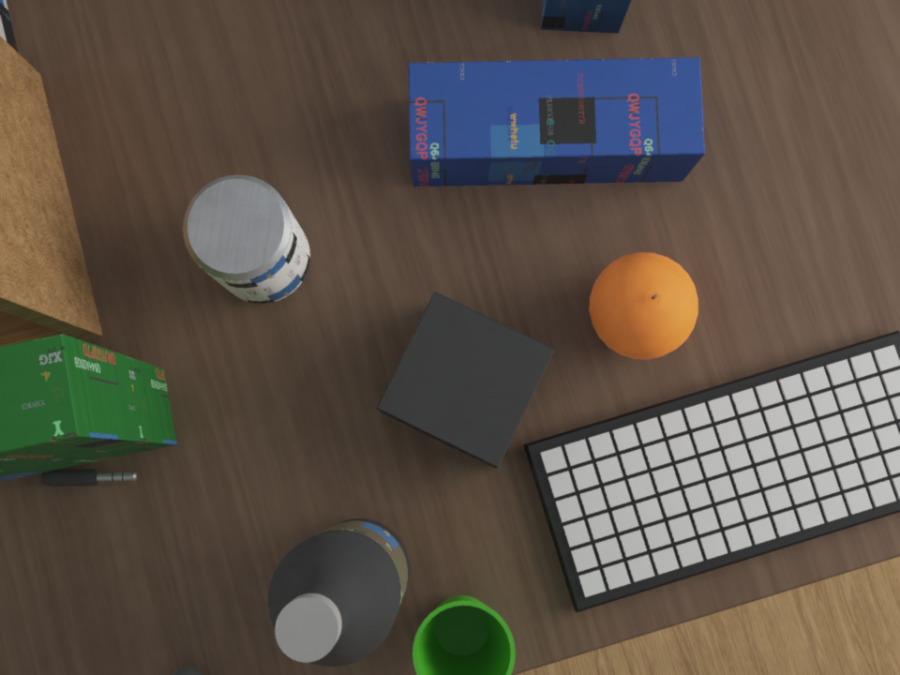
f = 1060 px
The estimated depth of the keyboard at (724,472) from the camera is 0.794 meters.
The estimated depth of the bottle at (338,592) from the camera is 0.549 meters.
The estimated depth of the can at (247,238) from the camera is 0.718 meters.
